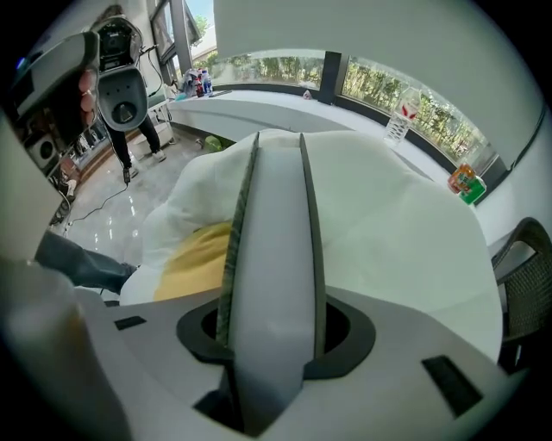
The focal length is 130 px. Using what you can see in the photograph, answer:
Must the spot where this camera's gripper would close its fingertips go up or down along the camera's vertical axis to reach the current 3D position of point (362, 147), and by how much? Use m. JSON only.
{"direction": "up", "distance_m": 0.196}

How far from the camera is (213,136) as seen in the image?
34.74 inches

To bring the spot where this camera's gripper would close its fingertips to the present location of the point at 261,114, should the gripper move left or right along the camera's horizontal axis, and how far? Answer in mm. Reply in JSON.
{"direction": "left", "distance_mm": 53}

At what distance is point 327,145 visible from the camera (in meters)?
0.25

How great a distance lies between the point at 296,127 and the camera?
46.1 centimetres

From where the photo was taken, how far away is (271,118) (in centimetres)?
49.5

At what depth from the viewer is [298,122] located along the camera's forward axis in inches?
17.24

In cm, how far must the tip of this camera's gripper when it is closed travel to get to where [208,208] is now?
26.7

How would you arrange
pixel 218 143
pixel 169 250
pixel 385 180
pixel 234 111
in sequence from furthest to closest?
1. pixel 218 143
2. pixel 234 111
3. pixel 169 250
4. pixel 385 180

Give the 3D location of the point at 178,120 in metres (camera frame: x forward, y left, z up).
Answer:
(1.060, 1.087, 1.121)

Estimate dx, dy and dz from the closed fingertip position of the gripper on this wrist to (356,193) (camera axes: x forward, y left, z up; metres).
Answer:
(0.112, -0.161, 0.101)

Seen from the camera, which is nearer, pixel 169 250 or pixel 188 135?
pixel 169 250

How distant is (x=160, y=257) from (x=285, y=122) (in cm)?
65.7

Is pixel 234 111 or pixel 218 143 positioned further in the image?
pixel 218 143

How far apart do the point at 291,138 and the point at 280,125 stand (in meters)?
0.29

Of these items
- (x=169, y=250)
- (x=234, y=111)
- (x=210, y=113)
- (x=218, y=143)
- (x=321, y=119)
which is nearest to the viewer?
(x=169, y=250)

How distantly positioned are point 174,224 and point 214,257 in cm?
16.0

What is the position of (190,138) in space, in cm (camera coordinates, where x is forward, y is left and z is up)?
(111.0, 90.1, 85.8)

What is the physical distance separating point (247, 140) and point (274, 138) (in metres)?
0.08

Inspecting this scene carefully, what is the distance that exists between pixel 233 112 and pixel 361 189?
0.77 metres

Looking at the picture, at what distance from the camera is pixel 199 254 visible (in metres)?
0.27

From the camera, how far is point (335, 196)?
0.779 feet

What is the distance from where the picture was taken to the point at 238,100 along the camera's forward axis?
0.52 metres

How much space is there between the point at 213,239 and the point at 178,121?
1.71 meters

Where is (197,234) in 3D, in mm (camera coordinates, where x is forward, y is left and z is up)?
(299, 194, -41)

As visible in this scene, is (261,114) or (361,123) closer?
(361,123)

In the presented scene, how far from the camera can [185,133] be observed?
1202mm
